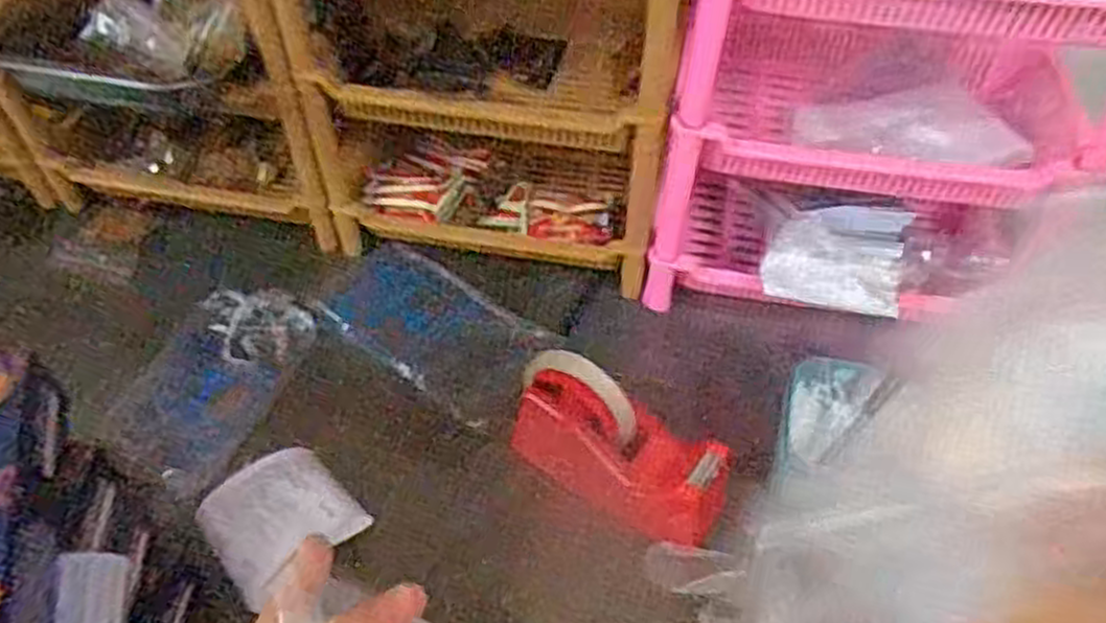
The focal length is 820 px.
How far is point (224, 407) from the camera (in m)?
0.673
